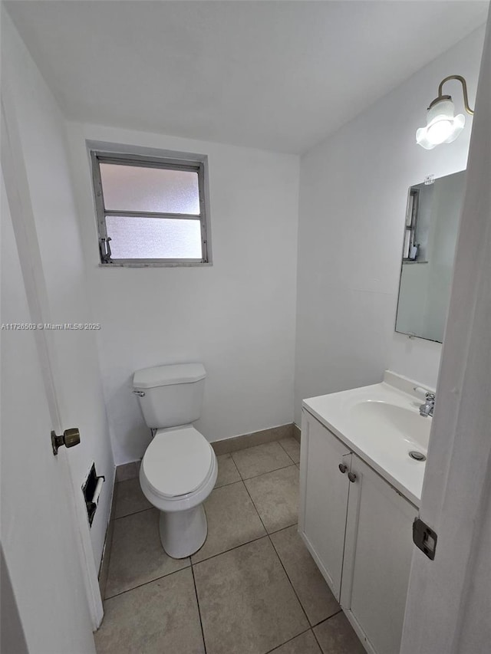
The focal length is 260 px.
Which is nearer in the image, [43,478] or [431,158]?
[43,478]

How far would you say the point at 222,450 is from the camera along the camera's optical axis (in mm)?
2102

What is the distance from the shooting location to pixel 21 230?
2.30 feet

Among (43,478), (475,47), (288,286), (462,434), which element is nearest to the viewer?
(462,434)

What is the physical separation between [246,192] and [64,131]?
3.40 ft

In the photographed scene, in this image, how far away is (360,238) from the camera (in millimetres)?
1452

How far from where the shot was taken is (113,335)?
1.67 meters

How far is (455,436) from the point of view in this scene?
0.38 metres

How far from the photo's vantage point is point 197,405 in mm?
1754

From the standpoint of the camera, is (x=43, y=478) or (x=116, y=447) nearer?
(x=43, y=478)

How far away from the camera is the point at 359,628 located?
0.94 m

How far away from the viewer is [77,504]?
931 millimetres

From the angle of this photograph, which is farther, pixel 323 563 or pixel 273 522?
pixel 273 522

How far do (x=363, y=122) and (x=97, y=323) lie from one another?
1855 millimetres

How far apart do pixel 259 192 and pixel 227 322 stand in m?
0.93

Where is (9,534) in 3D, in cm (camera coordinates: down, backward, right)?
(30, -39, -34)

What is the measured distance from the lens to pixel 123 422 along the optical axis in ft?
5.95

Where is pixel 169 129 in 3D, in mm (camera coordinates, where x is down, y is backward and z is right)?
(-1125, -1504, -431)

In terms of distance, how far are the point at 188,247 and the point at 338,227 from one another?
985 mm

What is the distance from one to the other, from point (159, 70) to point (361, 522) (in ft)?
6.15

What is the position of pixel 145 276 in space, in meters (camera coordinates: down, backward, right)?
(-0.32, -1.66, -0.63)

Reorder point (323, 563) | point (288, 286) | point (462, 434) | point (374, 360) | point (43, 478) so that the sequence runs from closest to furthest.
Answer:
point (462, 434) → point (43, 478) → point (323, 563) → point (374, 360) → point (288, 286)

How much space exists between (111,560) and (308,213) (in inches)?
91.6
